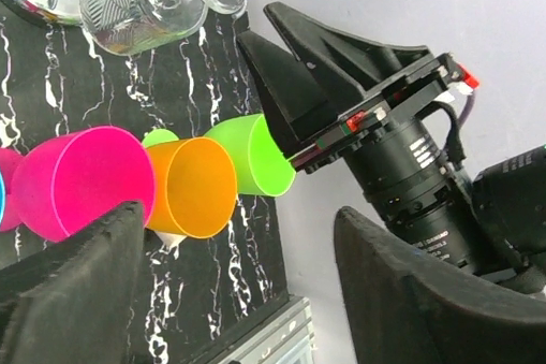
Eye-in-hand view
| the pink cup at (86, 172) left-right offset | 11.8 cm to the left |
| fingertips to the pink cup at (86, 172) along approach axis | 13.8 cm |
